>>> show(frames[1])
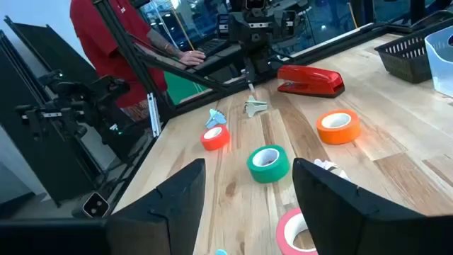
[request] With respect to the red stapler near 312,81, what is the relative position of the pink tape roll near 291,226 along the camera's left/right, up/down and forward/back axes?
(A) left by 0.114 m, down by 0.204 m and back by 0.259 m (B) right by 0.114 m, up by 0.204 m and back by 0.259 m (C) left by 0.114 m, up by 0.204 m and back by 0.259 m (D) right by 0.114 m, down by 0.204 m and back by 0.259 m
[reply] A
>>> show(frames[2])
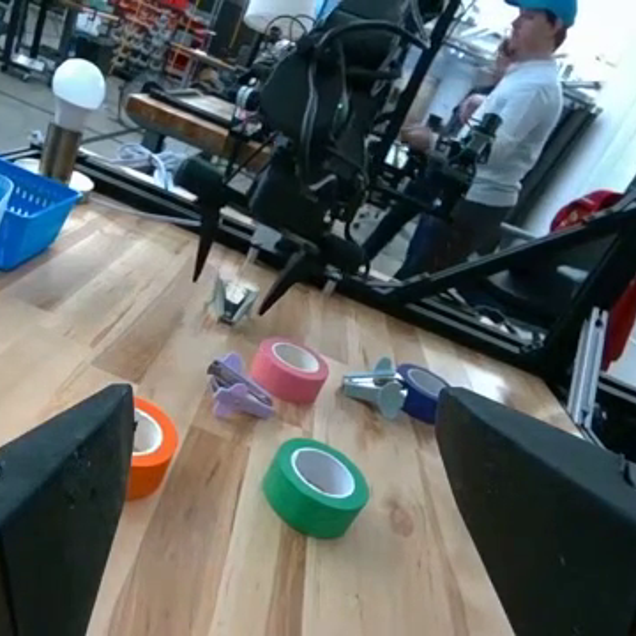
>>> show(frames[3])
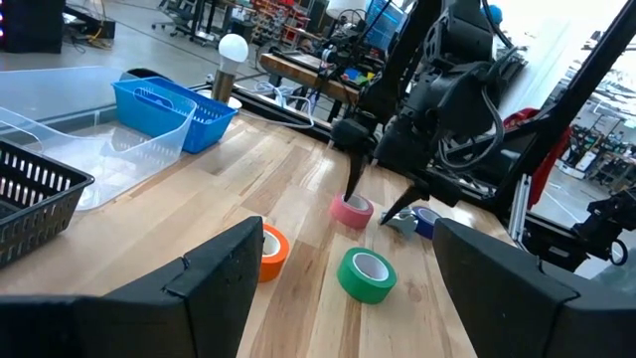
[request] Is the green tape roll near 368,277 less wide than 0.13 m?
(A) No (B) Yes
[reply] B
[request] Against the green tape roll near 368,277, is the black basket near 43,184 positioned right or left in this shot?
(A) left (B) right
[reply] A
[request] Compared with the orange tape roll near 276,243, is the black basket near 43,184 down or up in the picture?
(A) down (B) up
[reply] B
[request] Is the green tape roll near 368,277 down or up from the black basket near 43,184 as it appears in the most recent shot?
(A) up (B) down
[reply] B
